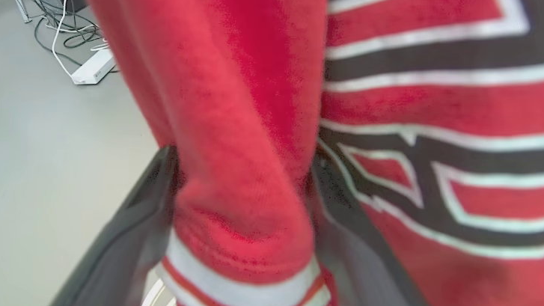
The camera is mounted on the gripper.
Which has the larger depth value, the spot at pixel (x=100, y=105) or the spot at pixel (x=63, y=68)?
Answer: spot at pixel (x=63, y=68)
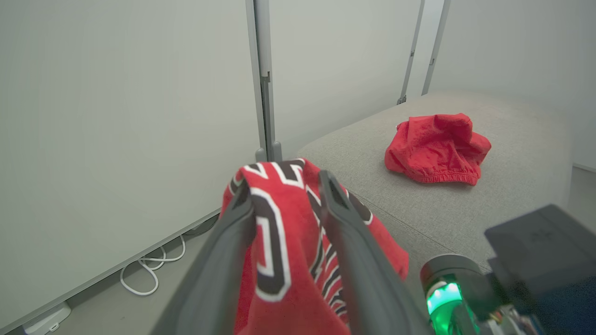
Which has the larger depth value, the crumpled red garment at (x=436, y=147) or the spot at pixel (x=252, y=16)?
Answer: spot at pixel (x=252, y=16)
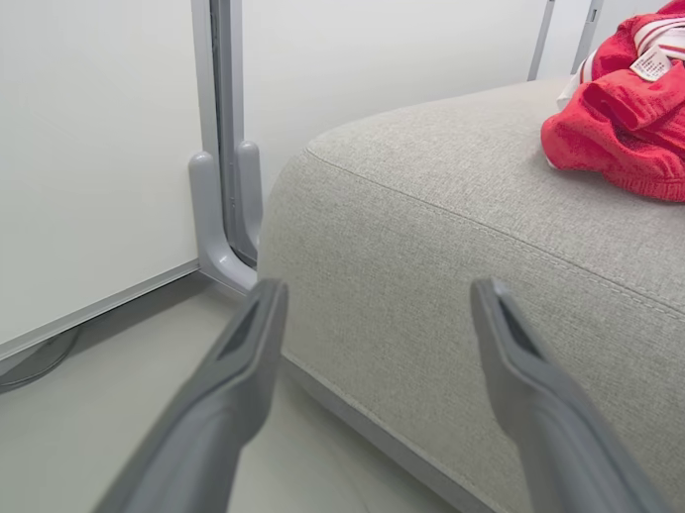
Which has the larger depth value, the grey post at (x=221, y=116) or the seat at (x=604, y=314)?
Answer: grey post
